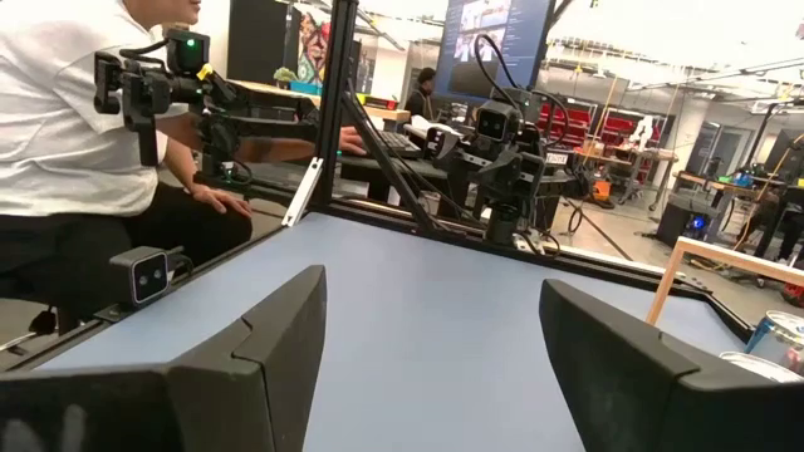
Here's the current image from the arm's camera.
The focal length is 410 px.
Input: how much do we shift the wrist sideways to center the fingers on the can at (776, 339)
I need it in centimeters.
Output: right 26.0 cm
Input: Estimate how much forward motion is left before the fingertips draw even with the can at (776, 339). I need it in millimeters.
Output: 154 mm
